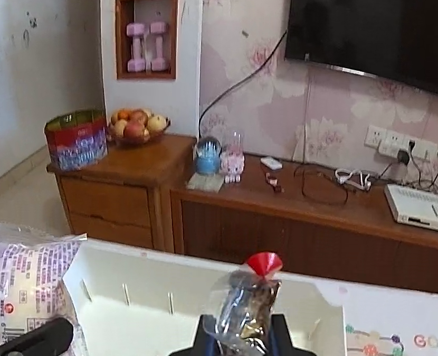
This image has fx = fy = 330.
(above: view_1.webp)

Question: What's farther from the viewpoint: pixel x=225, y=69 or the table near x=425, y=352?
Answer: pixel x=225, y=69

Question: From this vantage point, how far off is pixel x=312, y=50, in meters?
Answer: 1.117

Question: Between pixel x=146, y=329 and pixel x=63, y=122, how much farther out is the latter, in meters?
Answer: 0.789

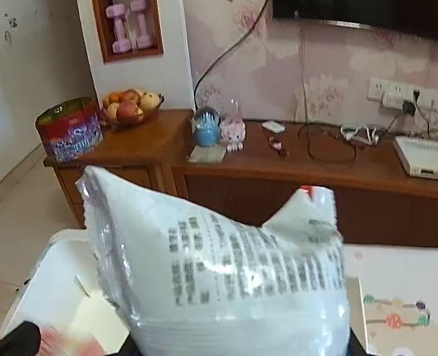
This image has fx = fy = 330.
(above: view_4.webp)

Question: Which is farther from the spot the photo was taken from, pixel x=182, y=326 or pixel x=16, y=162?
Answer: pixel x=16, y=162

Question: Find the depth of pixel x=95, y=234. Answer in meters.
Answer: 0.092

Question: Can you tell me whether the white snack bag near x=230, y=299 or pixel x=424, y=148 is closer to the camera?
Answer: white snack bag near x=230, y=299

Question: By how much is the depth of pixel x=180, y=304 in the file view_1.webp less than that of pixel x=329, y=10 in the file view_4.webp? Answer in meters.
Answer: 0.657

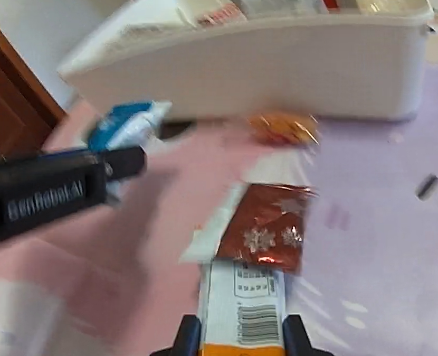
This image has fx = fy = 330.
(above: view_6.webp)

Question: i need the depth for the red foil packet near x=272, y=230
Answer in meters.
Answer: 0.138

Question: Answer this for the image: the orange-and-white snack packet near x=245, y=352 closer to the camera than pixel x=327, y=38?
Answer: Yes

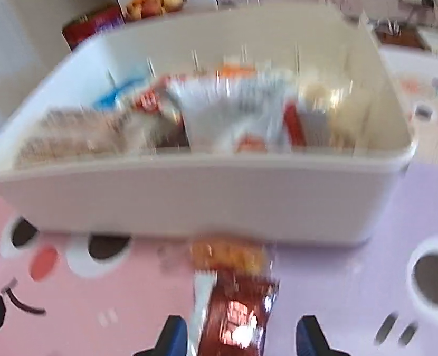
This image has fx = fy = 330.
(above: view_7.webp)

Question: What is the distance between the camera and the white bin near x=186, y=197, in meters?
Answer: 0.173

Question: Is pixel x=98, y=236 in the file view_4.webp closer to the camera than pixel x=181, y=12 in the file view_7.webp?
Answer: Yes

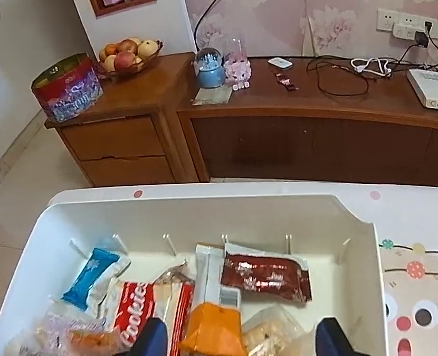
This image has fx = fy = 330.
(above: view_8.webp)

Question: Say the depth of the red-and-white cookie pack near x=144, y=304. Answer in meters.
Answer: 0.245

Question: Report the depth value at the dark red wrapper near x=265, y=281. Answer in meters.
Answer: 0.251

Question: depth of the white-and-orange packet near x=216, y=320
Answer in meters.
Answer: 0.210

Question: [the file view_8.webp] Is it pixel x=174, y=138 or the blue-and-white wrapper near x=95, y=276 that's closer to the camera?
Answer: blue-and-white wrapper near x=95, y=276

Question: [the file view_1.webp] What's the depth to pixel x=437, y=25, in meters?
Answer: 0.910

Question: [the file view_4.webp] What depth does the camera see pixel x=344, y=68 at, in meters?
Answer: 1.160

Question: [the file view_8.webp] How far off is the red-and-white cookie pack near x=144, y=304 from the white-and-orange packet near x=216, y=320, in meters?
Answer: 0.069

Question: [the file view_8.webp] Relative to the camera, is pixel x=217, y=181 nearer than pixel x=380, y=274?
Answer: No

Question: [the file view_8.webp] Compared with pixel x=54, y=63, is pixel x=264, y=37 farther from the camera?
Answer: No

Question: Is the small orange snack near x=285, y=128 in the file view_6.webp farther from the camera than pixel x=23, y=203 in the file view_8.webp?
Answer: No

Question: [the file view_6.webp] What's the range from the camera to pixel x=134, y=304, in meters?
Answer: 0.180

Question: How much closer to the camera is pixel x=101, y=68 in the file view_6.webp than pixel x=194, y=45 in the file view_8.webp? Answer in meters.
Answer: 0.964

